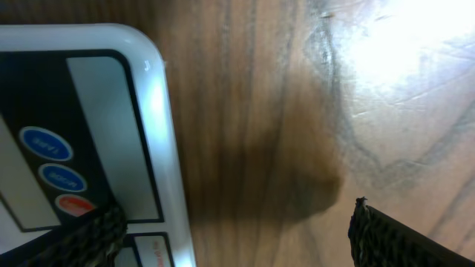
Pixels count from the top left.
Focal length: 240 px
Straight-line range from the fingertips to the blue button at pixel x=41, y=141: 7cm.
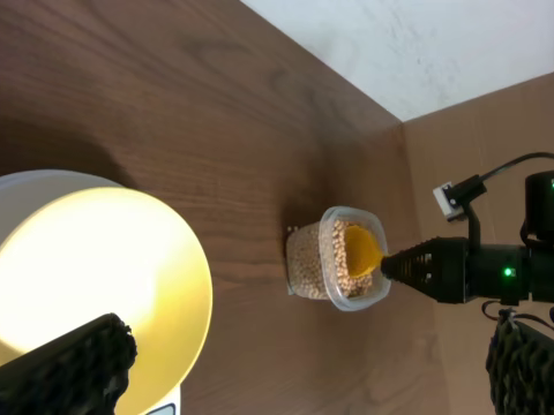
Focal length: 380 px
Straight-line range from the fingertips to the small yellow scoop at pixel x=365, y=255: 39cm.
